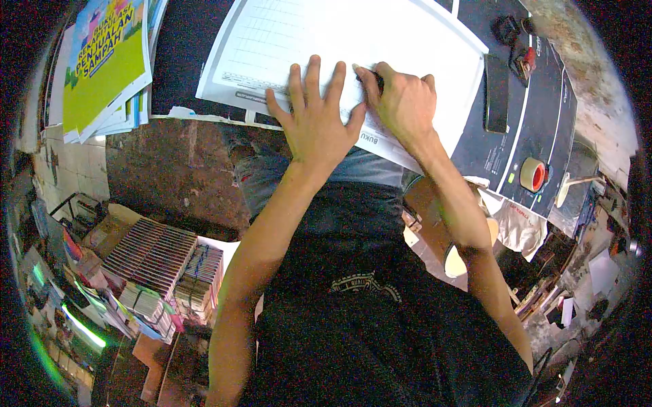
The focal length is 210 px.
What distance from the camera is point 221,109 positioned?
10.24 inches

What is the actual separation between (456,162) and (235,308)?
0.498 m

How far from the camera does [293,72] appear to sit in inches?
9.54

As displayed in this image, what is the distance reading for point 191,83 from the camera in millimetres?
230

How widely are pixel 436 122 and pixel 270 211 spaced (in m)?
0.310

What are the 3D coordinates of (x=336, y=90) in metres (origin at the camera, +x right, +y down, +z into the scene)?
(0.014, -0.149, 0.248)

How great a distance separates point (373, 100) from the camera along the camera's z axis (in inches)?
9.90

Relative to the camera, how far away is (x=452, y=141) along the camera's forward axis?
0.318 meters

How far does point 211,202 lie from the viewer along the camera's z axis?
1.155 metres

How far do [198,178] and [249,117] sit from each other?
41.43 inches

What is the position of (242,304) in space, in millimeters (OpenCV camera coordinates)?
(-143, 176, 306)

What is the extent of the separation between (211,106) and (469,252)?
1.575 feet

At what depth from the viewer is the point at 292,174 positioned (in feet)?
0.925

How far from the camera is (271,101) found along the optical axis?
0.262m

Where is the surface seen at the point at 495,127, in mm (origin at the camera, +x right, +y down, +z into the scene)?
(360, -160, 311)

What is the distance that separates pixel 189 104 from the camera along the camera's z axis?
0.805ft

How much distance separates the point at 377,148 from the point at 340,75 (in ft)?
0.422

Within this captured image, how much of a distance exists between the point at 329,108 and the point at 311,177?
9.7cm
